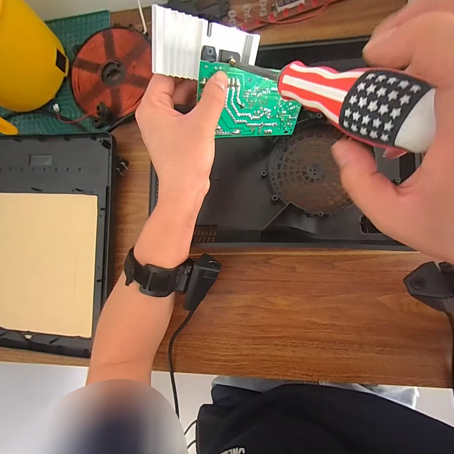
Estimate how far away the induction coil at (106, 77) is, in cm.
39.3
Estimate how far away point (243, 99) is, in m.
0.268
